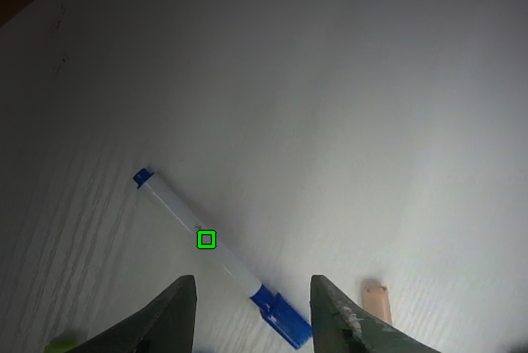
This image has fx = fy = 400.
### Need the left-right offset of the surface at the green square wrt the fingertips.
2.0 cm to the left.

